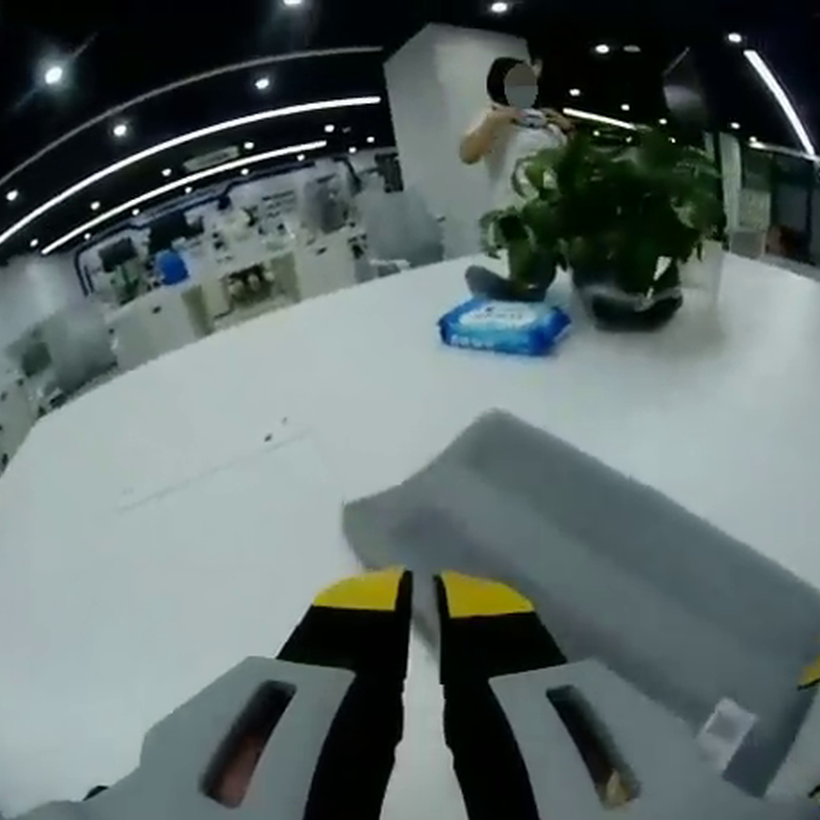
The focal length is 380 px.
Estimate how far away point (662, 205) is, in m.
0.362
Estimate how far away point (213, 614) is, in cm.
22.3
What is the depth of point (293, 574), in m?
0.251
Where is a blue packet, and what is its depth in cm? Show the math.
Pixel: (485, 325)
Edges: (439, 320), (565, 332)
Span in pixels = sqrt((565 - 439)^2 + (332 - 320)^2) = 127 px
Actual span: about 18.1 cm
Distance from the camera = focal length * actual span / span in pixels = 380 * 18.1 / 127 = 54.2 cm
